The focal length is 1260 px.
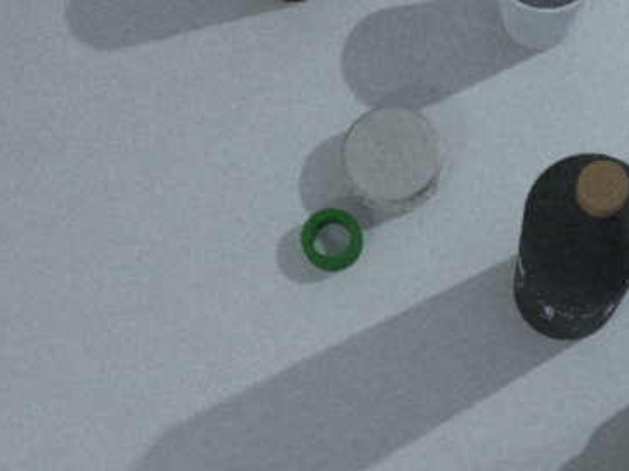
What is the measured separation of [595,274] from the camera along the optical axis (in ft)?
2.547

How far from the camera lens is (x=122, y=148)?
109.5 cm

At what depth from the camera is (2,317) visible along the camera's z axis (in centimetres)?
107.3

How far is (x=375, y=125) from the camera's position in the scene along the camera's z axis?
1035 mm
